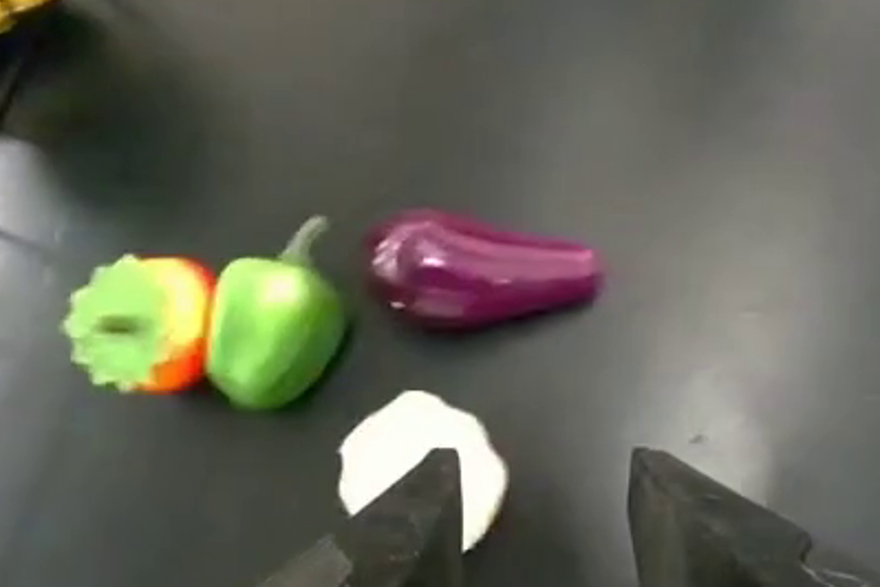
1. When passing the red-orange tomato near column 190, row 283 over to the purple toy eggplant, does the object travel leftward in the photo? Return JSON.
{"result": "no"}
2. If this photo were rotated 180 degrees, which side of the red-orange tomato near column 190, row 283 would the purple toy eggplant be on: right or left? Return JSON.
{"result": "left"}
